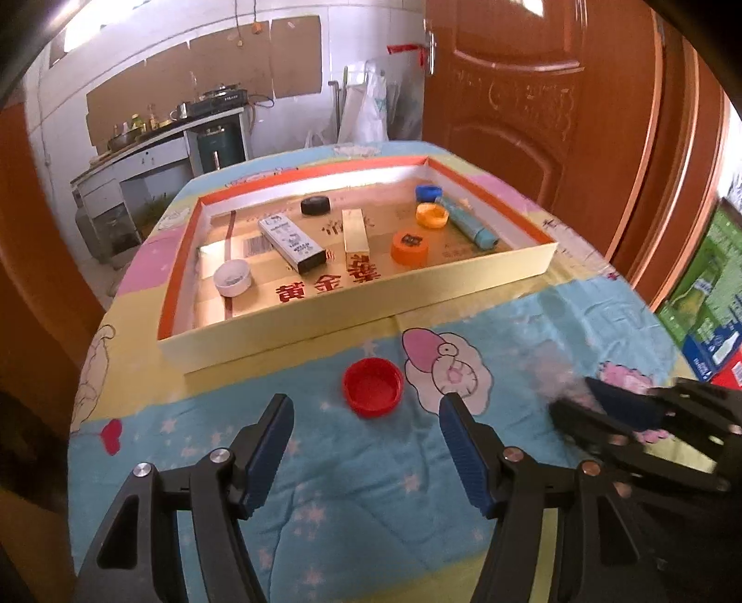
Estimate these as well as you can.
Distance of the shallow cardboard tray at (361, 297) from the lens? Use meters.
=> 0.159 m
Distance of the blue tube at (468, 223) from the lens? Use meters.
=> 0.239 m
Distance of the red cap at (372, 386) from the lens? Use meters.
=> 0.144 m
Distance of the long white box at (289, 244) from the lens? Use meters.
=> 0.212 m
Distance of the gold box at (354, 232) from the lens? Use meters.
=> 0.212 m
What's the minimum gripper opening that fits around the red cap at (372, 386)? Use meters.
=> 0.031 m
